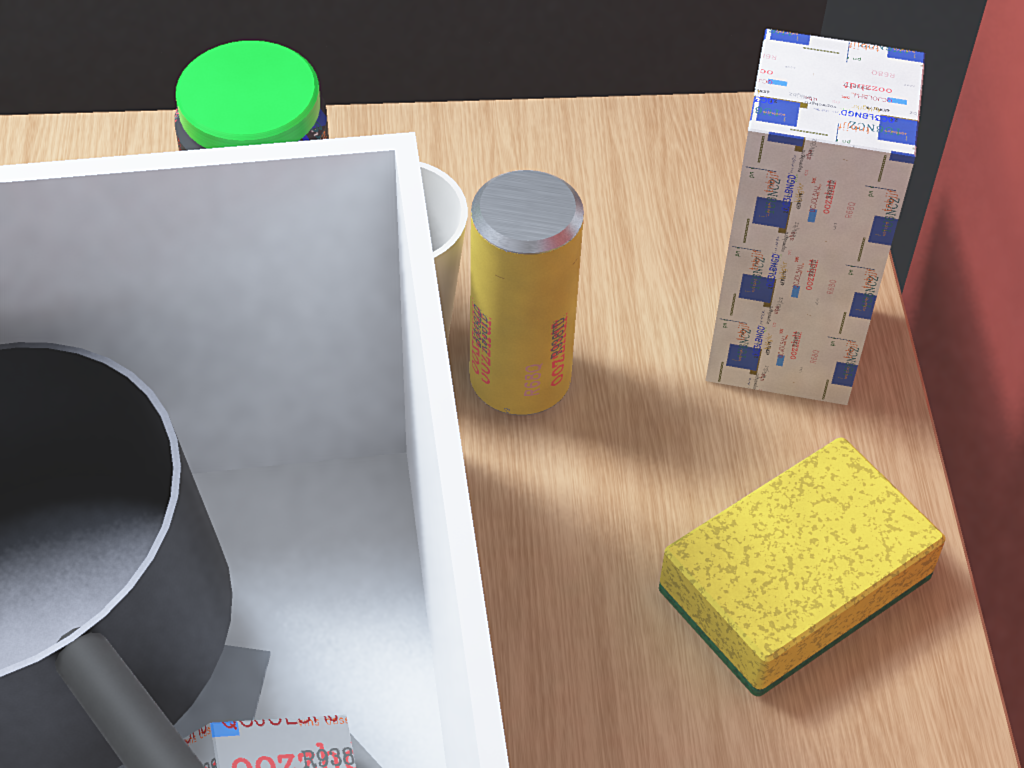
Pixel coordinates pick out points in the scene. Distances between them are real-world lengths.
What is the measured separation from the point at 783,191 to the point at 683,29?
1.281 feet

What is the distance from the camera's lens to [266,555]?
91.2cm

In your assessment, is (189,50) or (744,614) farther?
(189,50)

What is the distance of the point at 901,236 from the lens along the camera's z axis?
219.0 cm

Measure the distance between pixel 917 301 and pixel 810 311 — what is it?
359 millimetres

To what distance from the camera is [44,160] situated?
107.3 centimetres

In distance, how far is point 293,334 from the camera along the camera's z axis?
0.864 meters

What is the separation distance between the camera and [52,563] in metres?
0.848

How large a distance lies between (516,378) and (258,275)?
16.6cm

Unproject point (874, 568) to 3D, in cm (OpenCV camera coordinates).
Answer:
(16.9, 8.6, 87.6)

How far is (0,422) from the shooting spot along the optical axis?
844 mm

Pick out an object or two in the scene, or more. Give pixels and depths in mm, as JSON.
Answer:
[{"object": "box", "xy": [815, 213], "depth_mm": 872}]

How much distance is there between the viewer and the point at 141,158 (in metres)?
0.772

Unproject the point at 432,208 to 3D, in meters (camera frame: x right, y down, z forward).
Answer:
(-0.040, -0.088, 0.946)

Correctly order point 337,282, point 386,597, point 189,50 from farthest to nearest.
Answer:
point 189,50, point 386,597, point 337,282

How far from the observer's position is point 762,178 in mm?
861

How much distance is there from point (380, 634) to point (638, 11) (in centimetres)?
50.6

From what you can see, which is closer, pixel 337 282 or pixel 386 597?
pixel 337 282
